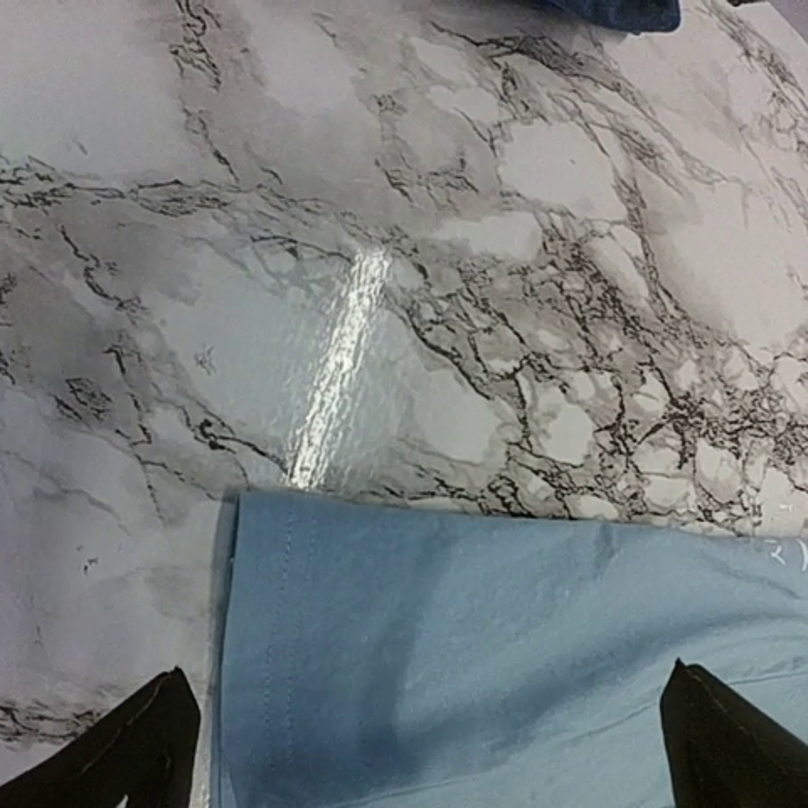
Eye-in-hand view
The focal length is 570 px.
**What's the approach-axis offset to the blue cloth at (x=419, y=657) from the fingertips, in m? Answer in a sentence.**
The blue cloth at (x=419, y=657) lies ahead of the gripper tips, along the gripper axis, by 0.058 metres.

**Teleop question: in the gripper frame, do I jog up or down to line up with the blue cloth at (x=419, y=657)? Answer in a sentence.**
In the end effector's frame, pointing straight at the blue cloth at (x=419, y=657) requires the gripper to move down.

